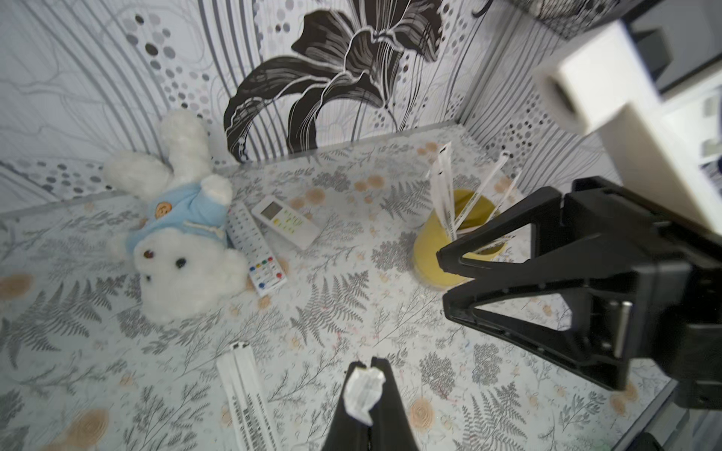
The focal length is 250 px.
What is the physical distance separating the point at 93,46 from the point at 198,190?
0.216m

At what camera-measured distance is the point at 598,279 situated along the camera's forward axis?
3.95 inches

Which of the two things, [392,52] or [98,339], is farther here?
[392,52]

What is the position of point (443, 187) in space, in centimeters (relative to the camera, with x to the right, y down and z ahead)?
(10.1, -4.7, 33.0)

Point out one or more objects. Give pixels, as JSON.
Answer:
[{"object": "cup", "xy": [430, 253]}]

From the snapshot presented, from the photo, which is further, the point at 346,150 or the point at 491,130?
the point at 491,130

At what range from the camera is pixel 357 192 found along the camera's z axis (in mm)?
569

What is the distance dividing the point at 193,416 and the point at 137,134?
0.433 m

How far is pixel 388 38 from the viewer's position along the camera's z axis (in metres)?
0.523

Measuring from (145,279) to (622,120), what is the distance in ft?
1.555

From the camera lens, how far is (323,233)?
1.647 feet

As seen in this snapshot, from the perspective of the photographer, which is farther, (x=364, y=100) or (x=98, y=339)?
(x=364, y=100)

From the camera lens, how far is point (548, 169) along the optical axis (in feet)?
2.125

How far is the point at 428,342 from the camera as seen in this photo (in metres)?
0.430

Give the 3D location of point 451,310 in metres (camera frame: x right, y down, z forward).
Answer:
(0.046, 0.042, 0.137)

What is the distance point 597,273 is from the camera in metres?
0.099

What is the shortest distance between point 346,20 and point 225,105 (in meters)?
0.267

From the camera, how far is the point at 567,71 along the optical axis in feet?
0.308
